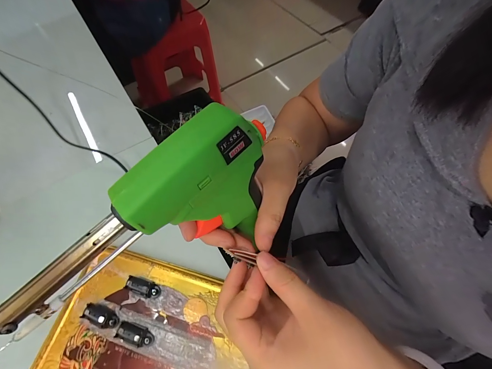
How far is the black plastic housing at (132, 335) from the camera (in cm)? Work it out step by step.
Endpoints: (117, 328), (153, 342)
True size ≈ 3.7 cm
Size in the image = √((153 - 117)² + (342 - 328)²) = 39 px
Focal length ≈ 250 px
Distance = focal length · true size / size in the image = 250 · 3.7 / 39 = 23.7 cm
